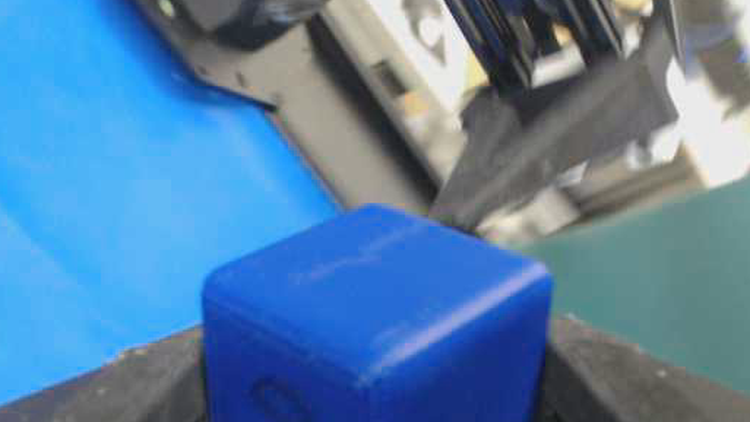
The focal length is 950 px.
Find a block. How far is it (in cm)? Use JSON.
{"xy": [373, 340], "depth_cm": 12.0}
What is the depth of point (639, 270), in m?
0.774
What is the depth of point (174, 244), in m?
0.566
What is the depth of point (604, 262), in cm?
81.2
